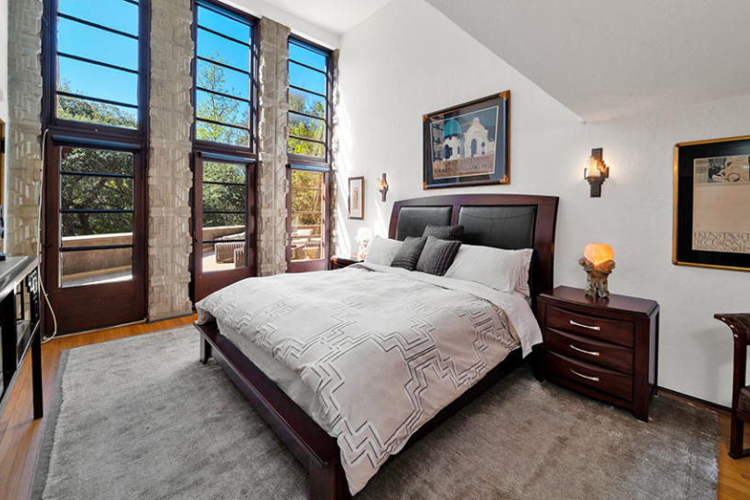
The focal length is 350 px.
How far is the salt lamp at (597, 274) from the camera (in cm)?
249.8
